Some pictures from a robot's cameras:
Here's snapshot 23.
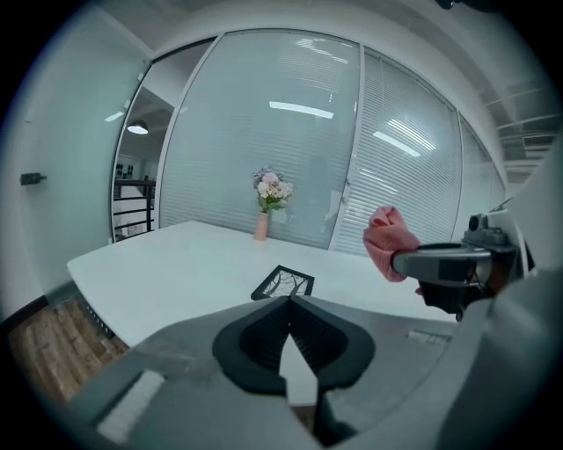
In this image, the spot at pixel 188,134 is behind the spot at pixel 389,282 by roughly 204 mm.
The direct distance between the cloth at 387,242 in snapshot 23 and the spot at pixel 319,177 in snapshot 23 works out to 564 mm.
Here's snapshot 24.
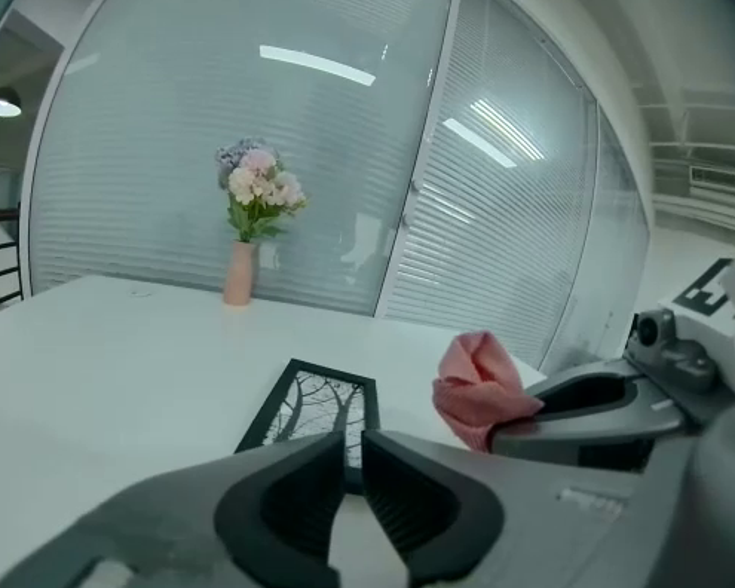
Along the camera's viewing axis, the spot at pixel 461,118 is 558 mm out.
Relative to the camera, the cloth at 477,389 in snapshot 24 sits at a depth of 106 mm.
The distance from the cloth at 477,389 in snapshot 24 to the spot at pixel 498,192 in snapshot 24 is 770 mm.
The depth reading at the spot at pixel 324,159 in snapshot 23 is 600 mm.
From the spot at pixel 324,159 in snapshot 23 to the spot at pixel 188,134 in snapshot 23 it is 803 mm.
